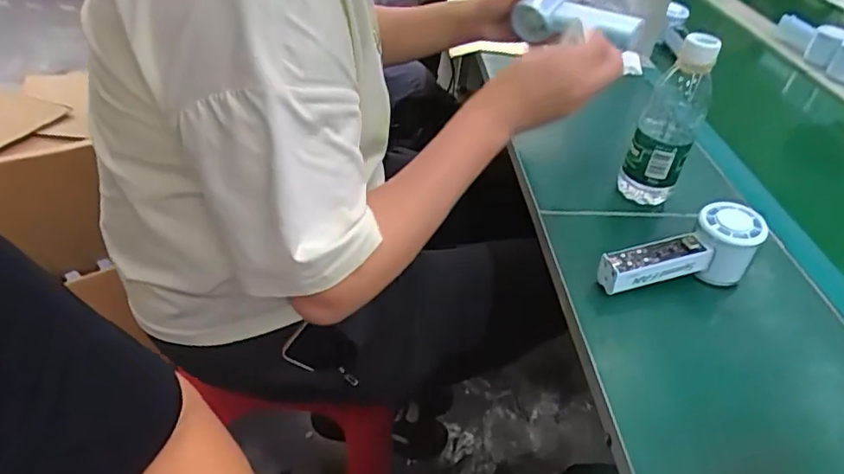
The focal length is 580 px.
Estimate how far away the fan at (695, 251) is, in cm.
54.4
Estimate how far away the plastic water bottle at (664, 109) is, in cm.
60.7
